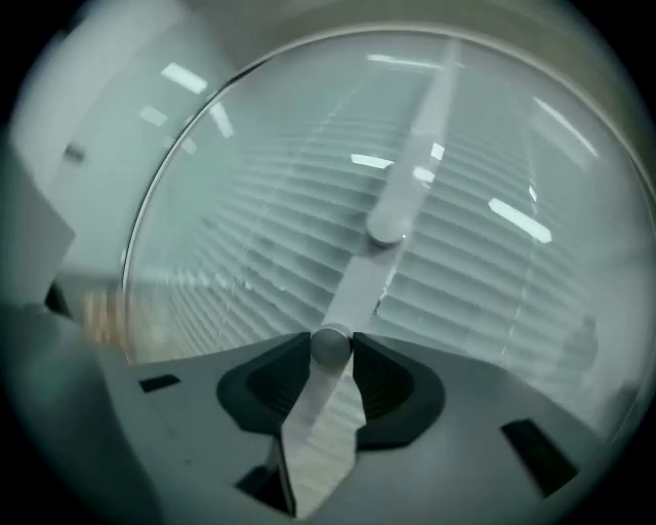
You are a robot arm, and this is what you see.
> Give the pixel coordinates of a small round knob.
(330, 344)
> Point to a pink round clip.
I can't see the pink round clip here.
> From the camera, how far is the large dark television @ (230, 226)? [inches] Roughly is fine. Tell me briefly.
I can't see the large dark television here.
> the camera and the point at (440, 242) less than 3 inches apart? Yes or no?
no
